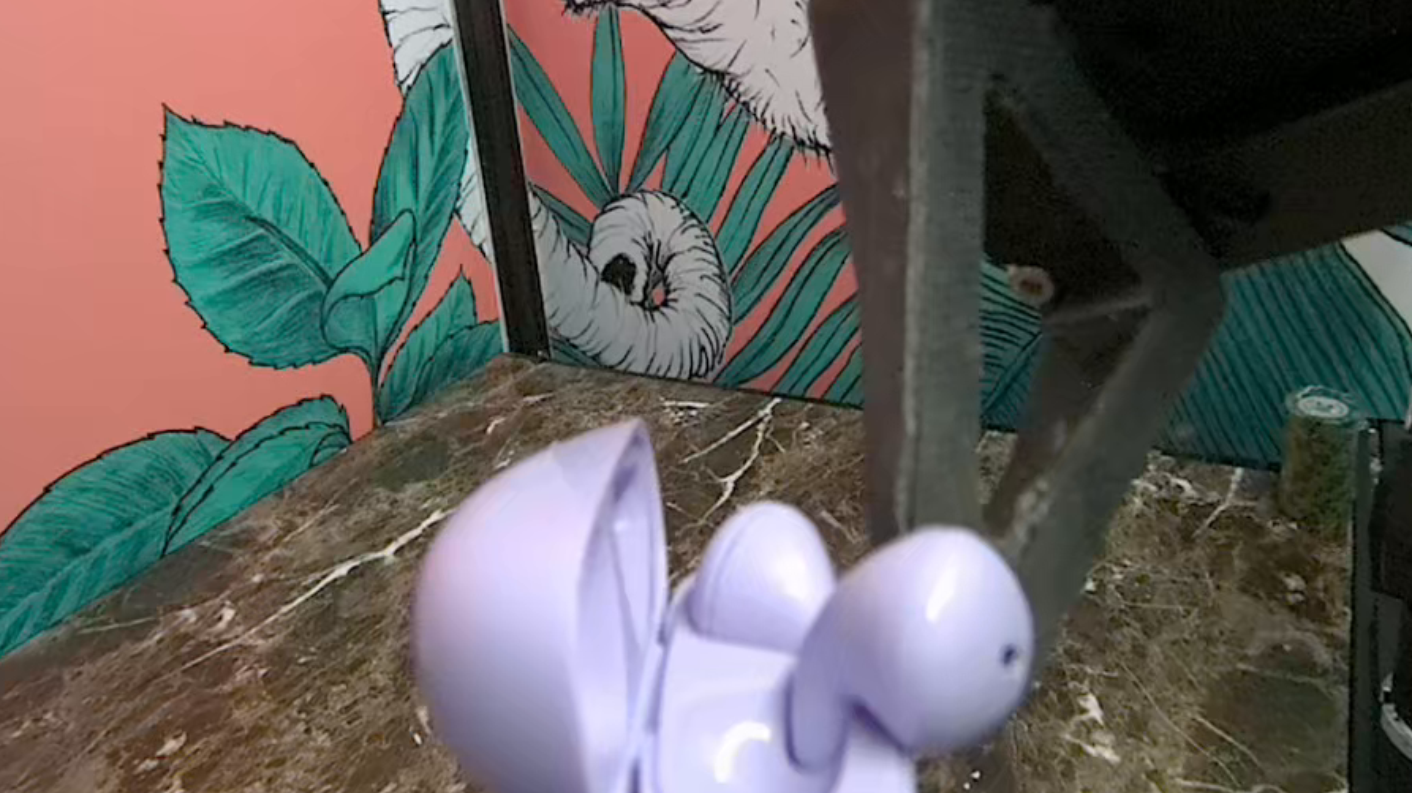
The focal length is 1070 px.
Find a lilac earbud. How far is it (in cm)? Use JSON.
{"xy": [922, 632], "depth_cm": 7.8}
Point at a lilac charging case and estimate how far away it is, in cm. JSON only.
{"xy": [617, 717], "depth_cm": 7.8}
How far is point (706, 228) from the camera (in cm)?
96.2
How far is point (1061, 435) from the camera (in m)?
0.12
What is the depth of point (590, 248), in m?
1.03
